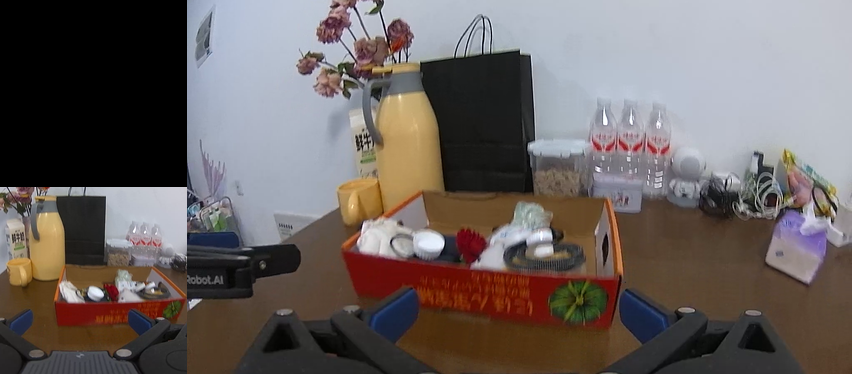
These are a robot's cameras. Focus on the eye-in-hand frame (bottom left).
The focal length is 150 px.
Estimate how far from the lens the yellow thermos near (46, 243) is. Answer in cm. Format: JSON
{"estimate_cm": 49.6}
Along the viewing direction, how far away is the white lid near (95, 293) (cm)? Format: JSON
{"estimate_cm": 37.4}
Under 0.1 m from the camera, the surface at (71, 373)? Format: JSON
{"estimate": true}
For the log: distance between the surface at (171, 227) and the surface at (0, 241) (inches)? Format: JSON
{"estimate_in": 38.9}
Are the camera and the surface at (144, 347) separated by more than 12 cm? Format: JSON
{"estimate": false}
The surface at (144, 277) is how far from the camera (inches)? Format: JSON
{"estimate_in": 21.8}
